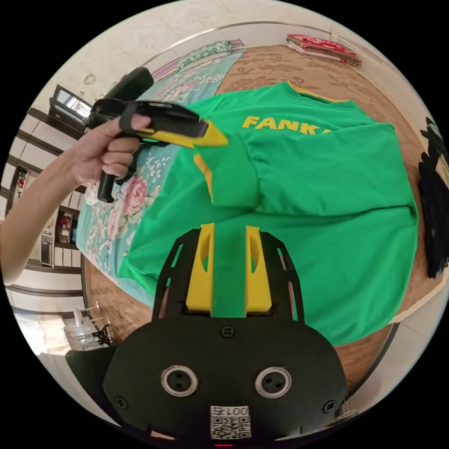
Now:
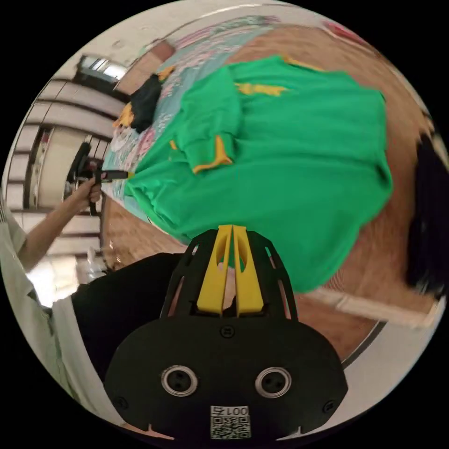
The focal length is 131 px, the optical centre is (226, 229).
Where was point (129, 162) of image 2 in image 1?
[113, 223]
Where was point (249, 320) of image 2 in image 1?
on the gripper
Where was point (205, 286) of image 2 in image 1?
moved
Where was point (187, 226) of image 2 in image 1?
hidden
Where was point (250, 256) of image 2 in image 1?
moved
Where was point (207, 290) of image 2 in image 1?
moved
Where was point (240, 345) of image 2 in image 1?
on the gripper
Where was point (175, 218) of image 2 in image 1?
hidden
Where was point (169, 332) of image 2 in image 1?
on the gripper
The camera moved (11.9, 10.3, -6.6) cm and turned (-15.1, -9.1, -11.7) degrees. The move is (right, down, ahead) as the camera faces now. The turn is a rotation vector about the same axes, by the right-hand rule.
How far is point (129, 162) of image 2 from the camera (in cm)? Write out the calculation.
Same point in image 1: (113, 223)
Lens distortion: too large to triangulate
Estimated depth ≈ 41.0 cm
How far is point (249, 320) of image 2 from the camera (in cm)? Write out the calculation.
Same point in image 1: it moves with the camera, so can't triangulate
Estimated depth ≈ 4.8 cm
